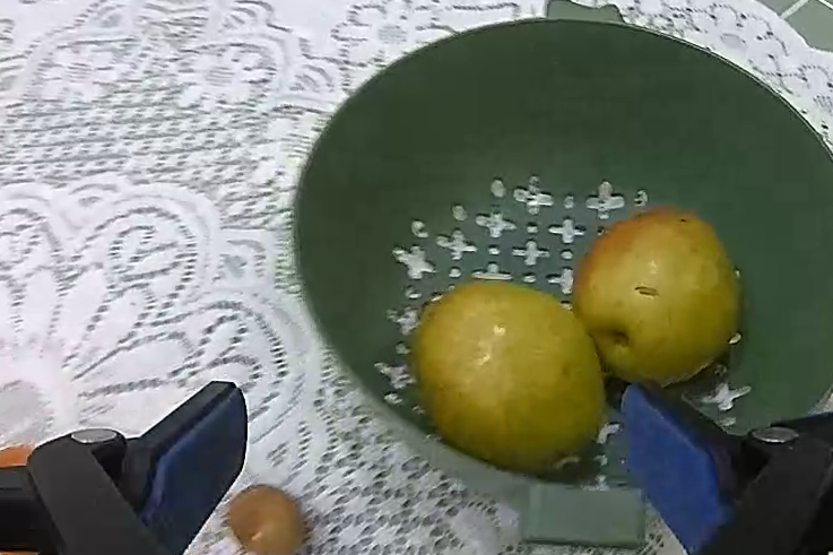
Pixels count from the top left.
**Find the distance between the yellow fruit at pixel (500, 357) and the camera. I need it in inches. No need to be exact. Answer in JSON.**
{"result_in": 10}

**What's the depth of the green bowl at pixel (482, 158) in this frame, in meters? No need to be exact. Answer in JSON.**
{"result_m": 0.37}

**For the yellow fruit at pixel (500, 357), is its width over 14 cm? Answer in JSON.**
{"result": false}

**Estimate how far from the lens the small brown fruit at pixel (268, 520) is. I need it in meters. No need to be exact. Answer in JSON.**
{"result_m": 0.27}

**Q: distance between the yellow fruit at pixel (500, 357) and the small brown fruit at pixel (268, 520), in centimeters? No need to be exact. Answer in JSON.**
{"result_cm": 10}

